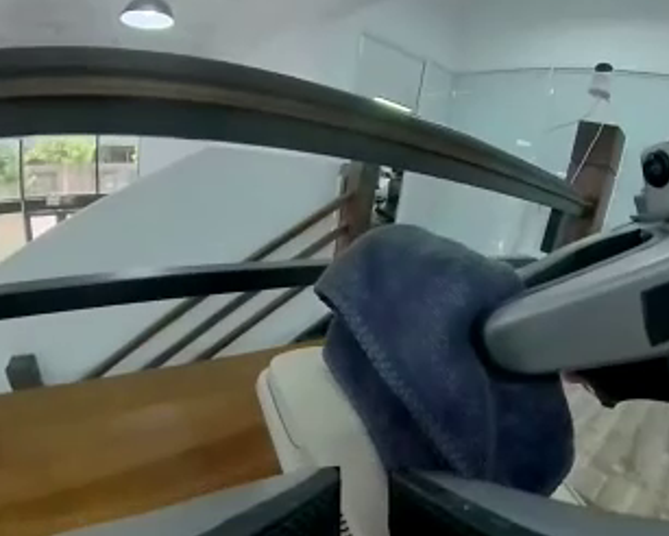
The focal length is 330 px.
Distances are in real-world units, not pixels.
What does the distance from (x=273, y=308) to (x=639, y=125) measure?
3962 millimetres

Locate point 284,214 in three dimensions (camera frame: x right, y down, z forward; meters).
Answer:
(-0.348, -0.373, 2.293)

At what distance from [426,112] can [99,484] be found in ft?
16.310

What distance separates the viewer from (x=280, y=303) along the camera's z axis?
7.656 feet

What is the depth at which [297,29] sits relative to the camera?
137.35 inches

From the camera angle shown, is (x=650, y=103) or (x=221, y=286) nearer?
(x=221, y=286)

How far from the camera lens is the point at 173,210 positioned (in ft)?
6.399

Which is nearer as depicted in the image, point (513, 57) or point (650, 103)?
point (650, 103)

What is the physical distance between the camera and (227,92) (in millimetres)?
323

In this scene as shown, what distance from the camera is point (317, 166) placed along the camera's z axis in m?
2.373

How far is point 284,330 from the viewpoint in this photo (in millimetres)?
2426

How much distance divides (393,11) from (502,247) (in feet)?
10.510

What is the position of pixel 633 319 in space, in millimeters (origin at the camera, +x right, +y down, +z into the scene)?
(90, 13, 75)

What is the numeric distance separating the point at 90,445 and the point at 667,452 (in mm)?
2499

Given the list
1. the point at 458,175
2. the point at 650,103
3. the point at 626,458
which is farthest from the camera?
the point at 650,103

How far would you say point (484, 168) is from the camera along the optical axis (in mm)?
573

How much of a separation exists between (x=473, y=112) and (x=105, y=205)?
14.194ft

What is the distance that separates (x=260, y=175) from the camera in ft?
7.158

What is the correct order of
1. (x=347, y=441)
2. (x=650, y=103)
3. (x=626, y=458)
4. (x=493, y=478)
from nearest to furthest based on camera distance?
(x=493, y=478), (x=347, y=441), (x=626, y=458), (x=650, y=103)

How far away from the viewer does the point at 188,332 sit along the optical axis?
2.074 meters

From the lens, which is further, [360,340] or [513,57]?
[513,57]

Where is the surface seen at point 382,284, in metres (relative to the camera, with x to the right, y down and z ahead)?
(0.019, 0.006, 0.129)

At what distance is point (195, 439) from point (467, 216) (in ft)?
14.308
